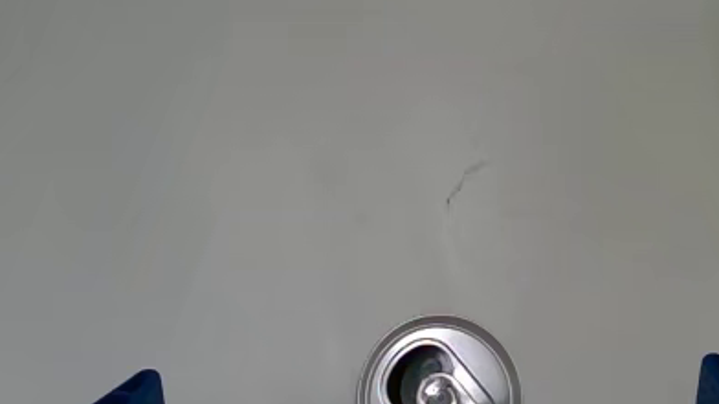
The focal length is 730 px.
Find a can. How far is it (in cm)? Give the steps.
Position in the image: (433, 401)
Edges: (358, 399), (519, 399)
Size in the image = 519 − 358 = 161 px
True size ≈ 5.0 cm
Distance from the camera = focal length × true size / size in the image = 730 × 5.0 / 161 = 22.7 cm
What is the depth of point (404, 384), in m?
0.226
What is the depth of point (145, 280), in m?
0.322
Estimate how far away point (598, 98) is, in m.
0.382
